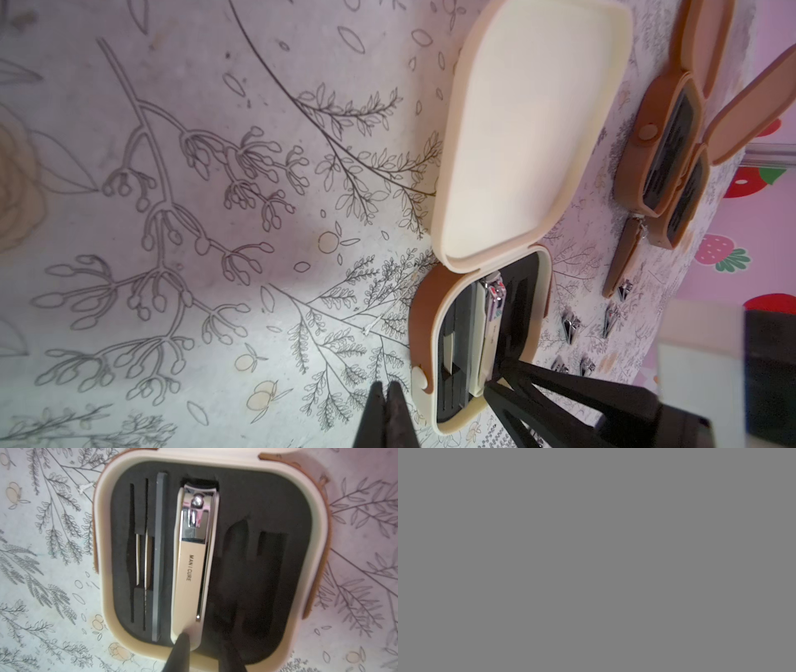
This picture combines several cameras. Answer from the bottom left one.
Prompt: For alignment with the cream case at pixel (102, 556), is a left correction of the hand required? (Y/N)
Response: Y.

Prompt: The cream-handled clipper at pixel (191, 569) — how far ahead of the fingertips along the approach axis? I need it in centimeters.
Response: That'd be 1.1 centimeters.

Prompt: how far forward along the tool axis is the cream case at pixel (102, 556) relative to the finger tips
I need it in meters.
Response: Close to 0.021 meters.

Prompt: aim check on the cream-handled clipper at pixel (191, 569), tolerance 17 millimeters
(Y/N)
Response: N.

